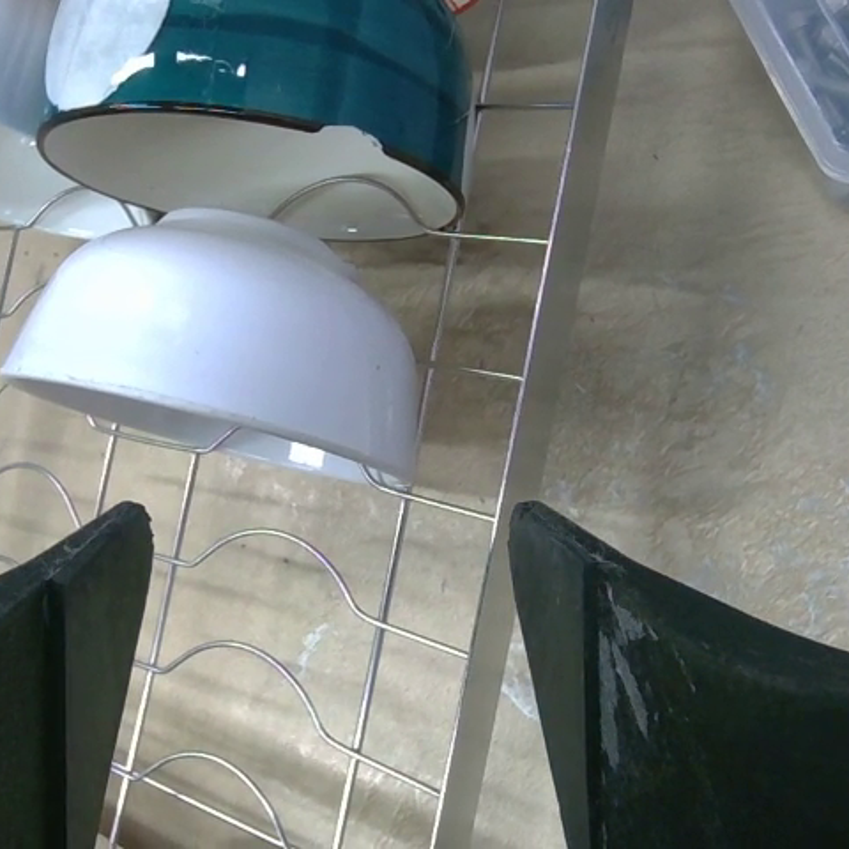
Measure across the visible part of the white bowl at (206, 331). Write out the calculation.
Actual size ≈ 9.2 cm
Opposite edges: (43, 294), (417, 372)
Size in pixels = √((417 − 43)² + (372 − 294)²) = 382 px
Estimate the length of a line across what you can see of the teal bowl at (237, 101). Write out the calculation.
Actual size ≈ 9.7 cm
Opposite edges: (48, 120), (467, 120)
Size in pixels = 467 − 48 = 419 px
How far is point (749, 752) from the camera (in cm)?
6.4
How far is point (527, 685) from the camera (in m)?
0.246
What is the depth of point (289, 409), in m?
0.162
